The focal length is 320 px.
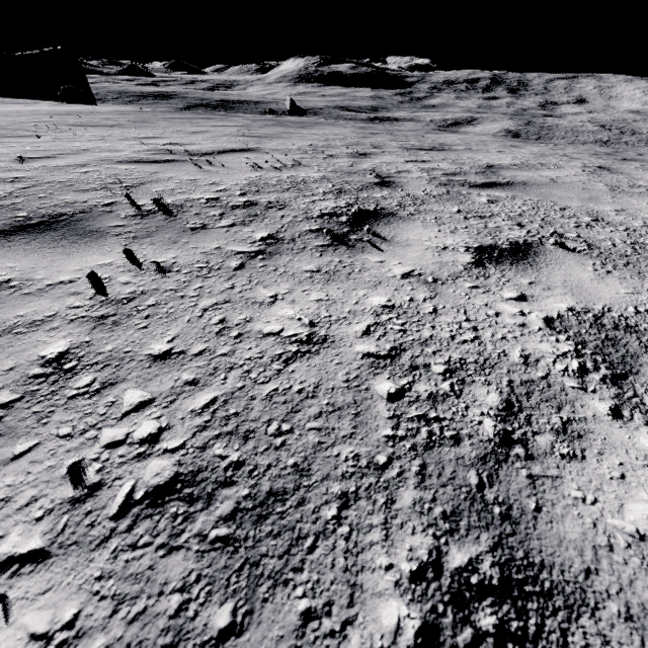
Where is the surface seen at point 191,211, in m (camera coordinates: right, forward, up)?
(-1.01, 2.48, 0.86)

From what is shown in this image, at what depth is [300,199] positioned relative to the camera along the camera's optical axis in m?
2.88

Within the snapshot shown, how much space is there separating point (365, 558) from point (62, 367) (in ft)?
3.46

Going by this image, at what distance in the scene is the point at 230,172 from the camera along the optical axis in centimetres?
369

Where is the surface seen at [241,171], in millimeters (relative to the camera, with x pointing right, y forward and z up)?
(-964, 3783, 1779)

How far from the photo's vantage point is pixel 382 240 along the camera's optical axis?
2.13 m

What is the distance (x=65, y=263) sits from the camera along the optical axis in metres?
1.67

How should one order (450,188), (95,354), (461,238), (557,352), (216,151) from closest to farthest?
(95,354), (557,352), (461,238), (450,188), (216,151)

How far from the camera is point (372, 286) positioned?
5.19 feet

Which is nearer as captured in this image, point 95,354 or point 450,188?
point 95,354

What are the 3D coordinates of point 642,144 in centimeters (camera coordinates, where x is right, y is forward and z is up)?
(7138, 7262, 4028)

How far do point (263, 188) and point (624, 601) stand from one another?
3.33 metres

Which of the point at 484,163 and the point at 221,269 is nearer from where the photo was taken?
the point at 221,269

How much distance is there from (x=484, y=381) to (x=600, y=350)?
54 cm

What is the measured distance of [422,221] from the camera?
99.3 inches

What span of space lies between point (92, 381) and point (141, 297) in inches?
20.7

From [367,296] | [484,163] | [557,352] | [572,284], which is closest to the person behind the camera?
[557,352]

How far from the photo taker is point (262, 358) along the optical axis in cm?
110

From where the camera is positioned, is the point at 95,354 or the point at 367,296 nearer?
the point at 95,354

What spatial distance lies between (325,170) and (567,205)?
267 cm

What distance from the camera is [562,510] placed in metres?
0.72

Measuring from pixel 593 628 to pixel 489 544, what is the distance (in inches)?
7.0

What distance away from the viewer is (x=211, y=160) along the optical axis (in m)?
4.38
